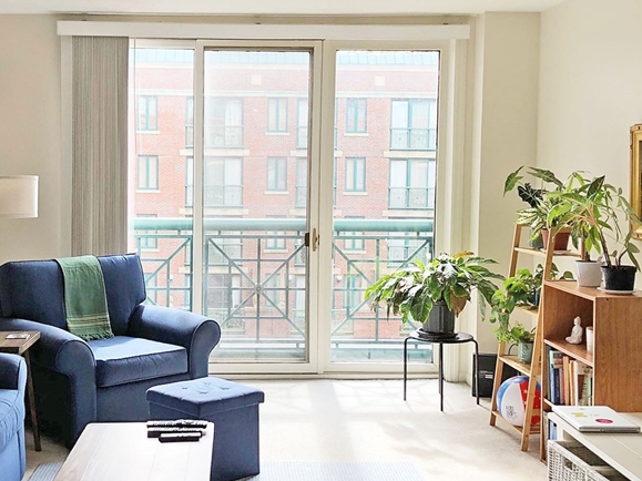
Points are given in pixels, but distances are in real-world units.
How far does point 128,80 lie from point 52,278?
4.82ft

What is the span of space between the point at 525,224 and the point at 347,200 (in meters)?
1.55

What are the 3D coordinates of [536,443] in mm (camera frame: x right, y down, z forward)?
(1109, 1052, 4666)

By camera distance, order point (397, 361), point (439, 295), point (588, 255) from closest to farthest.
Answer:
1. point (588, 255)
2. point (439, 295)
3. point (397, 361)

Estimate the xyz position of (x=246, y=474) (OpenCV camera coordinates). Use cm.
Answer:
(-34, 107, 403)

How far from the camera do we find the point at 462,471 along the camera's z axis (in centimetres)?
422

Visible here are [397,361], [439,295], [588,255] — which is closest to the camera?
[588,255]

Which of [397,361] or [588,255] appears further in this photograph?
[397,361]

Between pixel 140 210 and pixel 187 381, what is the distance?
1854mm

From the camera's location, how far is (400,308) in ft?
17.1

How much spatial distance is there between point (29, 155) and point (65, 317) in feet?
4.27

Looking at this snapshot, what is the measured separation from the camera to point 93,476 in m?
2.75

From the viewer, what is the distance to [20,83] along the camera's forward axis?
5.57 m

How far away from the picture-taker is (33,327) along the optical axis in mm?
4559

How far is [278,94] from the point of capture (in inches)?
231

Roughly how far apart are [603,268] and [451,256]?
1.51 meters

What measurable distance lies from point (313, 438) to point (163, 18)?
2.84 metres

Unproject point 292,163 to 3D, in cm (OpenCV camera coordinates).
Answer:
(-19, -51, 589)

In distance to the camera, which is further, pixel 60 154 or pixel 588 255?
pixel 60 154

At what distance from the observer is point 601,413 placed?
3.55 metres

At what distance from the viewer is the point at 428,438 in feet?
15.6

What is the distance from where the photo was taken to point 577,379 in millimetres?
4150
